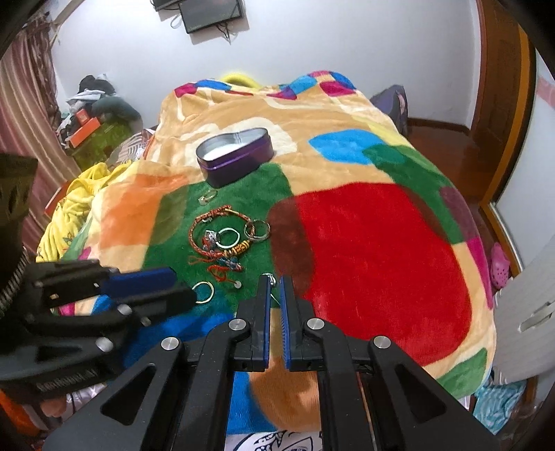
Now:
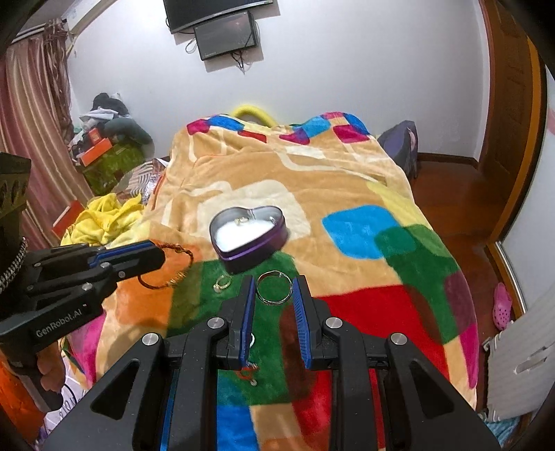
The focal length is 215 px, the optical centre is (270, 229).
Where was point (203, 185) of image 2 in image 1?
[191, 130]
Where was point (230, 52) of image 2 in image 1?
[216, 23]
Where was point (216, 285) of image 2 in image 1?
[201, 198]
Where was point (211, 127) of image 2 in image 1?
[198, 89]
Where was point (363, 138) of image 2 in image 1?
[349, 92]
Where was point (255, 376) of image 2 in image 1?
[241, 276]
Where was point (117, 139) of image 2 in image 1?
[105, 118]
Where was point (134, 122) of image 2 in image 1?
[122, 100]
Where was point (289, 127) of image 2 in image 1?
[276, 87]
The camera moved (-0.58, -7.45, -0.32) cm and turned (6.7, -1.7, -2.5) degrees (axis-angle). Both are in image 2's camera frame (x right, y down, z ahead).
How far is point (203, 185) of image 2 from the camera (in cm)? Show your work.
Same point in image 1: (191, 130)
Lens distortion: too large to triangulate
Depth by eye ≈ 42.5 cm
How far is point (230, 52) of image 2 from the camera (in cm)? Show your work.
Same point in image 1: (216, 23)
Lens distortion: too large to triangulate
Depth by eye ≈ 102.4 cm
